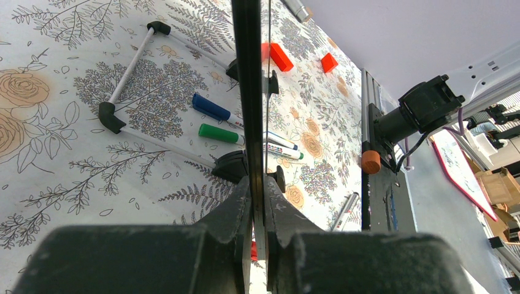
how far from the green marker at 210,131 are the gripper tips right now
About 121mm.

